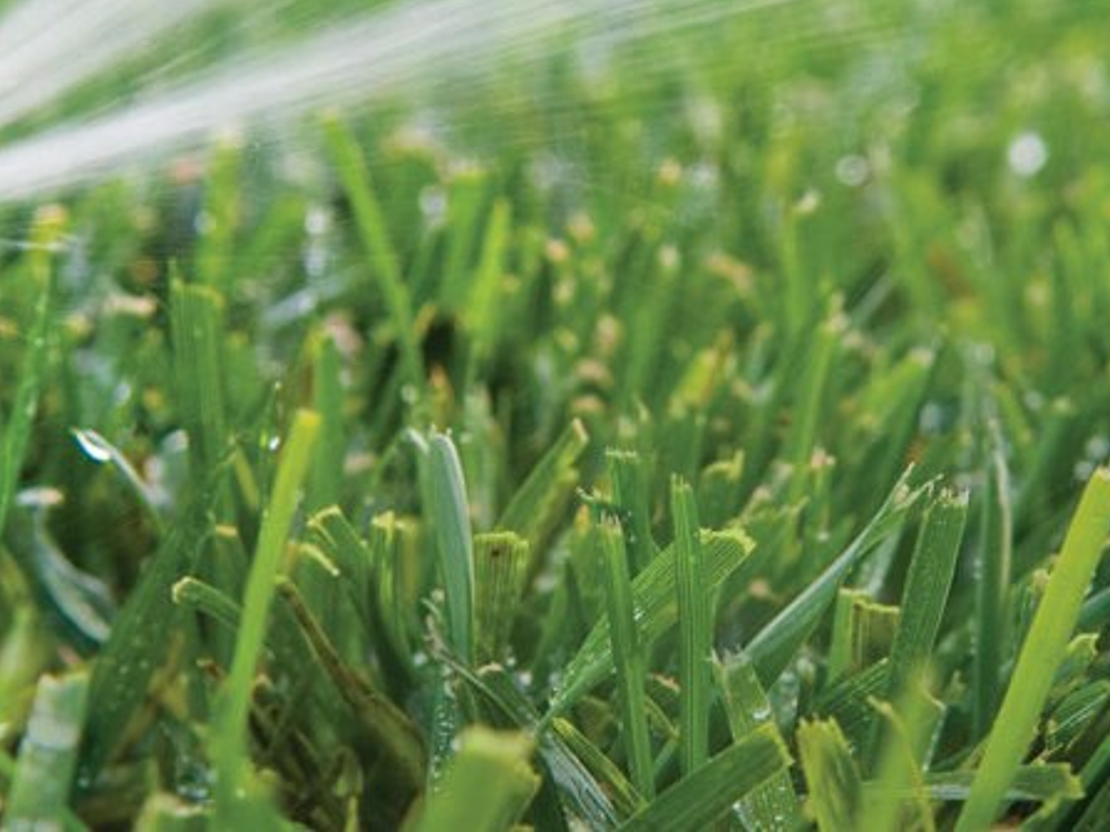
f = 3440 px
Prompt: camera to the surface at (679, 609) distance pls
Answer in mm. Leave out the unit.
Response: 259

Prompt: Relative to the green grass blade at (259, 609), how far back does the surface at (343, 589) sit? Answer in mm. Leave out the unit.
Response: 50

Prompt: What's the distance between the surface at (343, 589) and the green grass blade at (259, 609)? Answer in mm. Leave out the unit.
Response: 50

